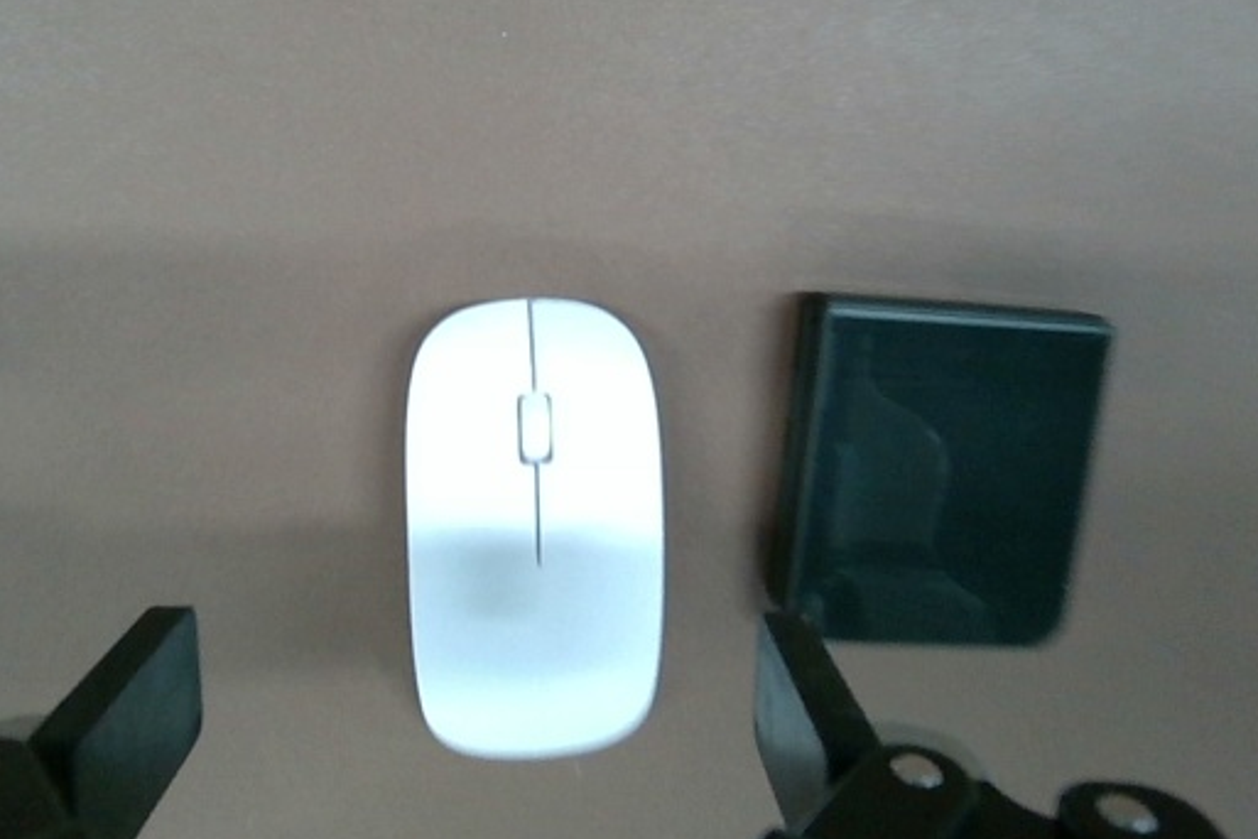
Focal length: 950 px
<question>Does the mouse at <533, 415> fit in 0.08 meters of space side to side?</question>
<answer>yes</answer>
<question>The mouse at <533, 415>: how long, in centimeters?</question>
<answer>That's around 10.3 centimeters.</answer>
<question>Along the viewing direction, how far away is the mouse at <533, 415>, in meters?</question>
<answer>0.200 meters or so.</answer>
